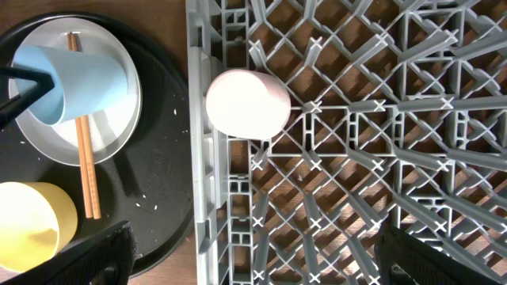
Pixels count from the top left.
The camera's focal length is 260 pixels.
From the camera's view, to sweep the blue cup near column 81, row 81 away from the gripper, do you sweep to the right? no
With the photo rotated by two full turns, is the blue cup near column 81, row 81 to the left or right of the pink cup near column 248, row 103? left
